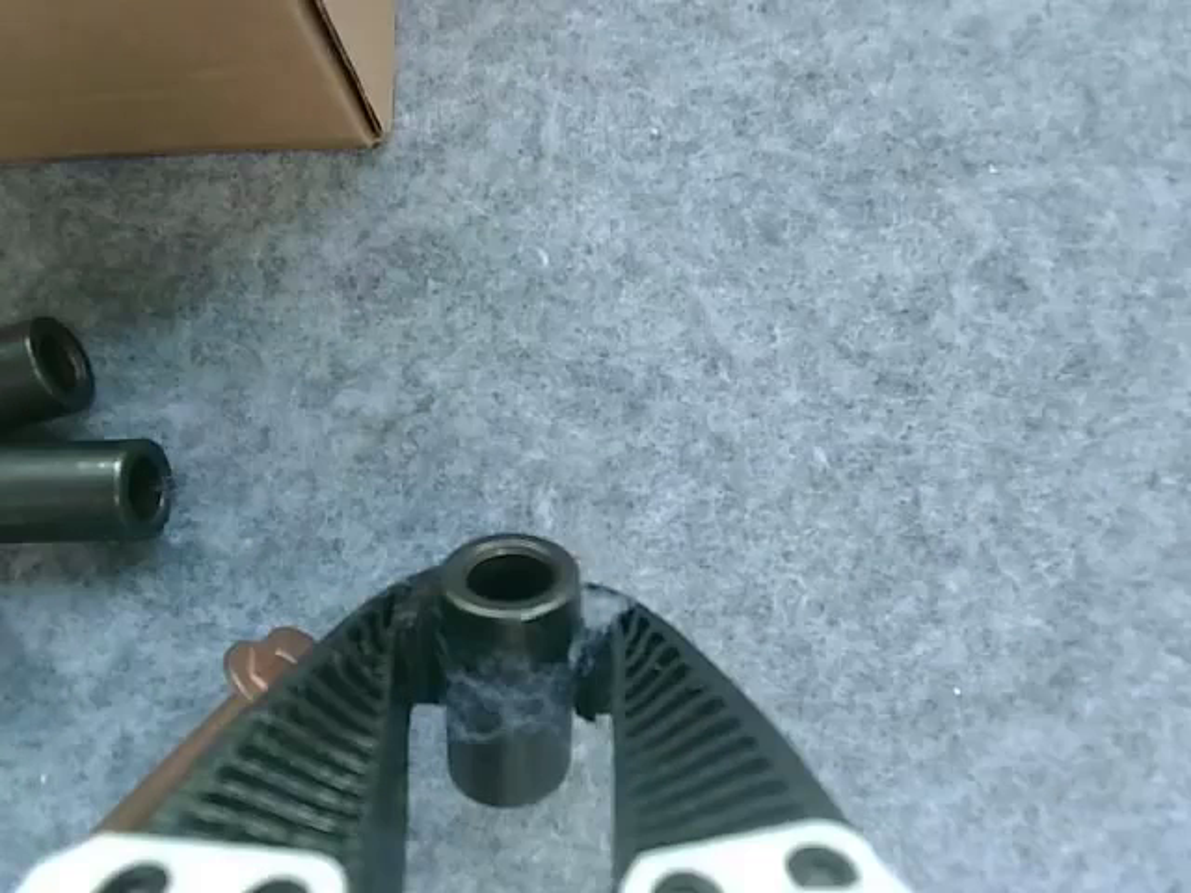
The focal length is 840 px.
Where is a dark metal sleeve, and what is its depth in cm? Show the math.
Location: (105, 488)
Opposite edges: (84, 442), (86, 539)
Size in the image = √((86 − 84)² + (539 − 442)²) = 97 px
Real size ≈ 1.6 cm
Depth = focal length × real size ÷ size in the image = 840 × 1.6 ÷ 97 = 13.9 cm
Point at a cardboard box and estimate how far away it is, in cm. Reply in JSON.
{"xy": [101, 75], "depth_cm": 14.2}
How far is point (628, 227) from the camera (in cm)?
16.4
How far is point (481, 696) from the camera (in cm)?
10.9
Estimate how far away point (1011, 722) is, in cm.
14.2
